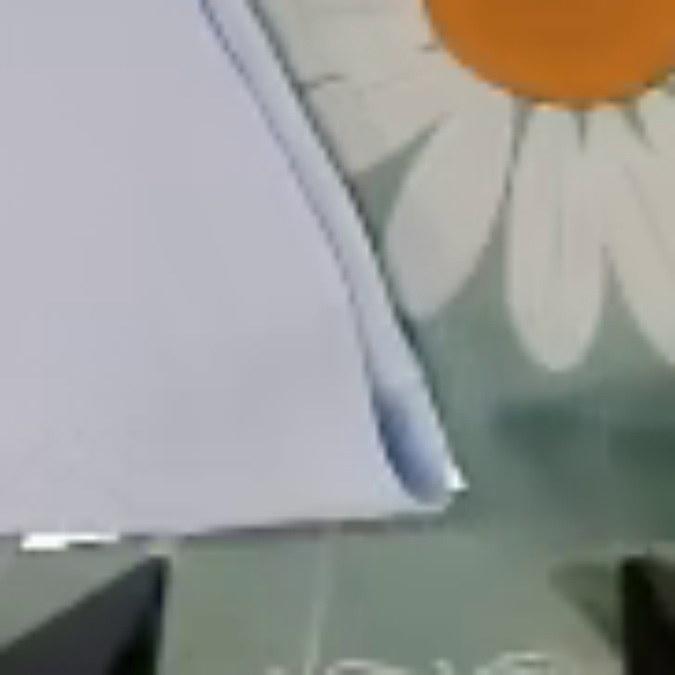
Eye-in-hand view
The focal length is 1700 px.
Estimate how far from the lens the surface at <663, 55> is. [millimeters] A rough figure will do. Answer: The surface at <663, 55> sits about 220 millimetres away.
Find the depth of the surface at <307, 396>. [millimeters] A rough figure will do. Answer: I'd estimate 274 millimetres.
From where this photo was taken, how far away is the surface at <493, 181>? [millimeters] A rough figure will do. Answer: About 241 millimetres.
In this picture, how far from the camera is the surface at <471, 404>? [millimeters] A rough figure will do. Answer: It's 267 millimetres away.
